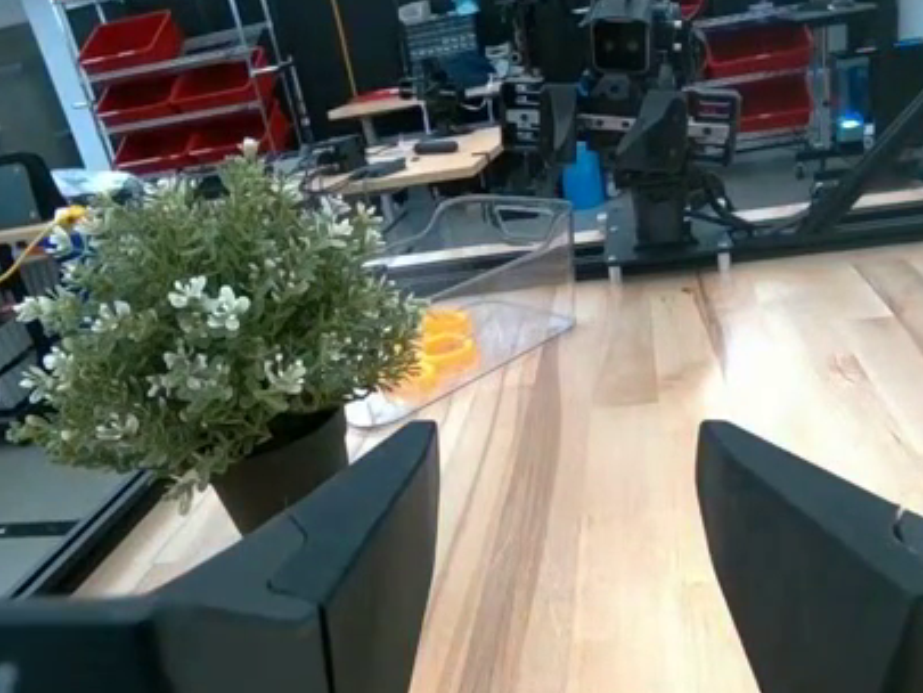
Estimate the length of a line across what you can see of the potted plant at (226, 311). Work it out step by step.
Actual size ≈ 15.4 cm
Edge pixels: (158, 472), (283, 181)
Size in the image = √((283 - 158)² + (472 - 181)²) = 317 px
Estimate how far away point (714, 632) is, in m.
0.322
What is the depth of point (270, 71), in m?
4.390
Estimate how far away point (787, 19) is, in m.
3.499
